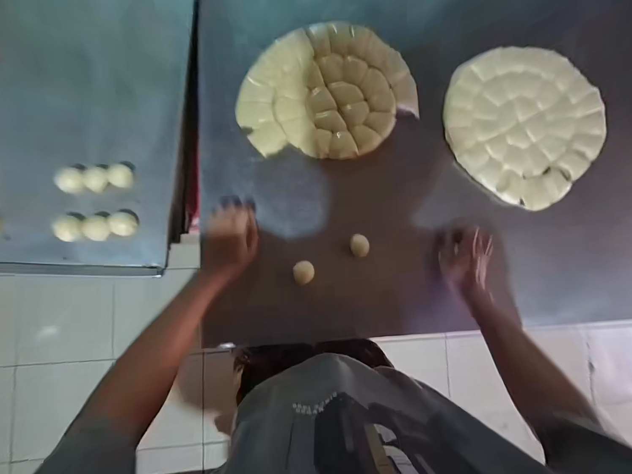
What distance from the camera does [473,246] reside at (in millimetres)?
504

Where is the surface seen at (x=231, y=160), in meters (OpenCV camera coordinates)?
(-0.160, -0.144, 0.513)

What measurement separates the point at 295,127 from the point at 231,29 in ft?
0.824

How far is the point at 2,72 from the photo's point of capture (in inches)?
16.91

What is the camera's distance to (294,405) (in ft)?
1.040

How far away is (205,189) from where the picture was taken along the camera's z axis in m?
0.504

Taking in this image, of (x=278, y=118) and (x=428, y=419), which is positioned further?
(x=278, y=118)

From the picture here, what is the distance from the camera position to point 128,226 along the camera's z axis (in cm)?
44.9

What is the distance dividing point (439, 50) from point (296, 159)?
1.680 ft

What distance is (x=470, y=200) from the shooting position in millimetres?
579

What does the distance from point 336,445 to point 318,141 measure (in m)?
0.467

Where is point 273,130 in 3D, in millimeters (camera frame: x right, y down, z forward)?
(-82, -204, 523)

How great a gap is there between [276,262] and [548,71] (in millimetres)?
706

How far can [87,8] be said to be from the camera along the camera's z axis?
55.0 centimetres

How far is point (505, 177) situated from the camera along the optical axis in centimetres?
56.0

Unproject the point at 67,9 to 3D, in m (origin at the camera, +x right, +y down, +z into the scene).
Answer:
(-0.483, -0.441, 0.528)

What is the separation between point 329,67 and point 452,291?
19.62 inches

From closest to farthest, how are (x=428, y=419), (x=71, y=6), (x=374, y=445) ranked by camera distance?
(x=374, y=445), (x=428, y=419), (x=71, y=6)

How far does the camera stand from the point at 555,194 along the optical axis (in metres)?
0.566

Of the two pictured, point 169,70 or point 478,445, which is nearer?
point 478,445

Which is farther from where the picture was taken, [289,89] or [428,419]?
[289,89]

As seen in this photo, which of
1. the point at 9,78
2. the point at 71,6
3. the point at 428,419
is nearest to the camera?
the point at 428,419

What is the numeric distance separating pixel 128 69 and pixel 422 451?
703mm
